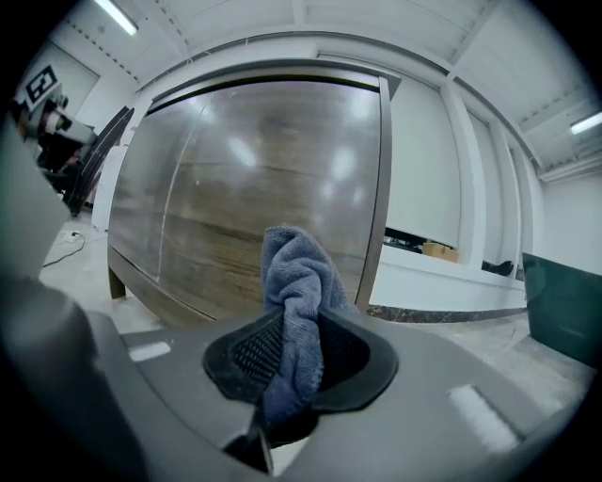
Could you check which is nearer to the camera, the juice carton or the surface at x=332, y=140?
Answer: not visible
